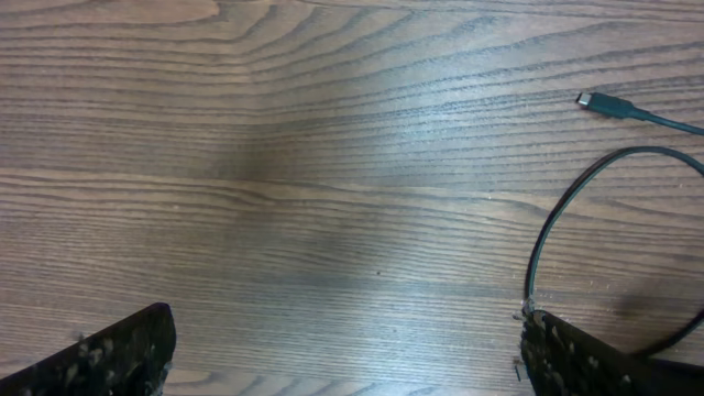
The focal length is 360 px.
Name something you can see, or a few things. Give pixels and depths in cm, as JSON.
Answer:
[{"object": "small plug", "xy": [605, 105], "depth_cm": 23.9}]

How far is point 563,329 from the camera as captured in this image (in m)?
0.08

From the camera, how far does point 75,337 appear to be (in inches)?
11.60

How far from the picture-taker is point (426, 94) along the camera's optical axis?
0.25m

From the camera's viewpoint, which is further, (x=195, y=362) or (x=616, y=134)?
(x=195, y=362)

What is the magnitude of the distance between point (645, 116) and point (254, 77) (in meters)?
0.27

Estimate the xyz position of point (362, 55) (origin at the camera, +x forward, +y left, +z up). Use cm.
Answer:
(24.5, -0.6, 9.9)

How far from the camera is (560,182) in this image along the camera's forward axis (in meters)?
0.26

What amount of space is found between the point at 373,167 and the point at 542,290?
0.16 m

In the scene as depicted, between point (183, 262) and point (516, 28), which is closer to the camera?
point (516, 28)

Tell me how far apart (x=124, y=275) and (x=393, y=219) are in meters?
0.22

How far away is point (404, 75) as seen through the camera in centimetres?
24.7

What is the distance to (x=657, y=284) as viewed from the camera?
0.881 feet

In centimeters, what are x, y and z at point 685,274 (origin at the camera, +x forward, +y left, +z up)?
(26.6, -25.1, -5.7)

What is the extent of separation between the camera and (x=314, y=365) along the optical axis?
29.2cm

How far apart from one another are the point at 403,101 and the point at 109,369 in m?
0.22

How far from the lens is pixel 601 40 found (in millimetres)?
238

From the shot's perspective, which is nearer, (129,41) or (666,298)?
(129,41)
